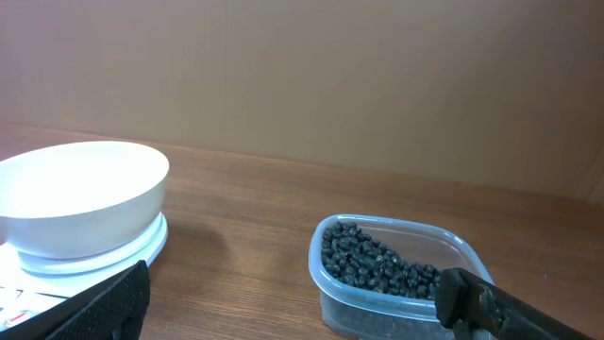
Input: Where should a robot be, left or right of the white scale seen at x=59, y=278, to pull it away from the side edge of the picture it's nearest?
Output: right
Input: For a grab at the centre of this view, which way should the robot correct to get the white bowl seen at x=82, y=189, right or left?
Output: left
